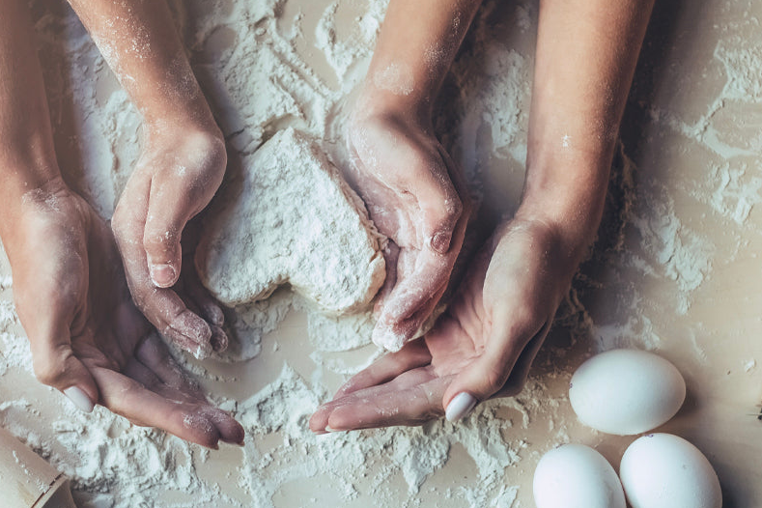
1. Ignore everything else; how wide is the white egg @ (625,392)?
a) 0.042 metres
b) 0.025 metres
a
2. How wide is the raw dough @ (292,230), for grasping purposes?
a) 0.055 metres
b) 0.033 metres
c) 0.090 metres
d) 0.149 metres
c
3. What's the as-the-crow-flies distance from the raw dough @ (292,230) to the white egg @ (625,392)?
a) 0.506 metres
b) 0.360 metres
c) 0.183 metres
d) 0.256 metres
c
